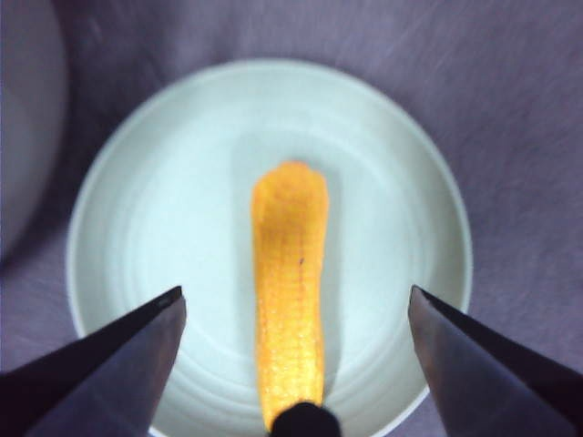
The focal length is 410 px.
**Width across the cob at pixel (x=290, y=287), please. Use millimetres.**
approximately 31 mm

**From end to end, how long is the cob at pixel (x=290, y=287)? Use millimetres.**
approximately 116 mm

